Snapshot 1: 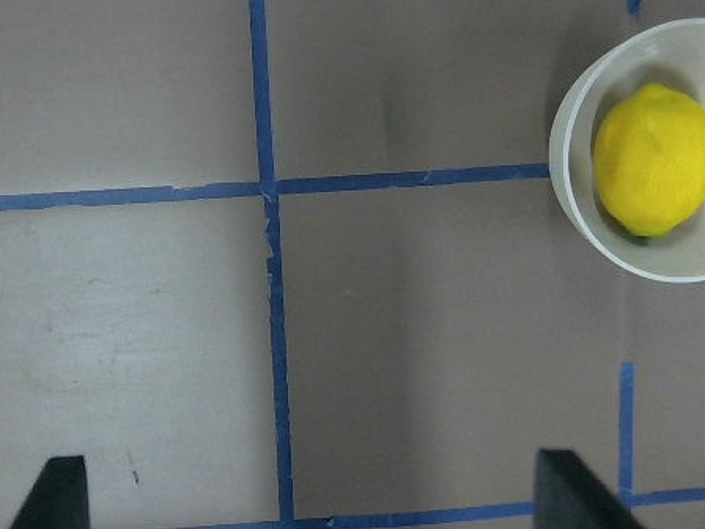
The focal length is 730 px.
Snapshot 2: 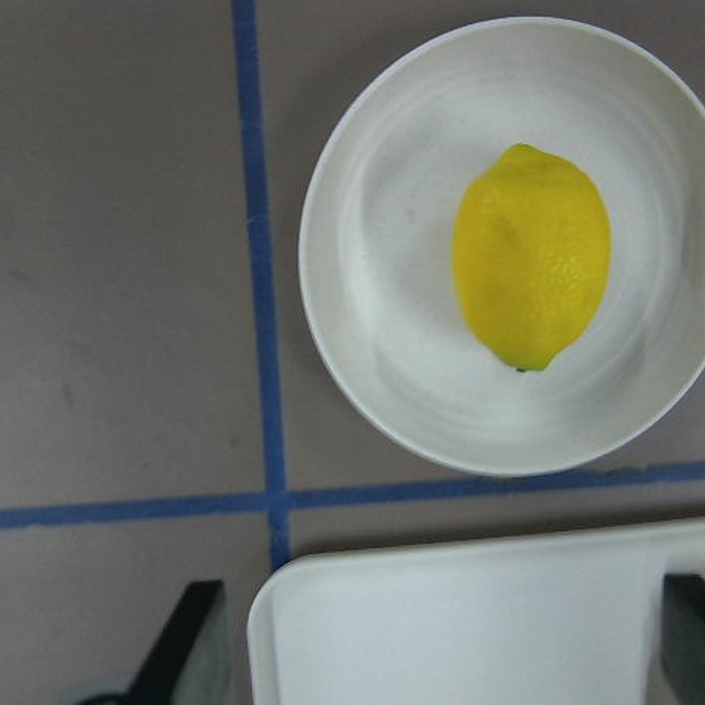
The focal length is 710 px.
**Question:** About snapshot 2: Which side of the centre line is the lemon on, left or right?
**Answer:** Right

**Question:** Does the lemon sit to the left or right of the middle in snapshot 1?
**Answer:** Right

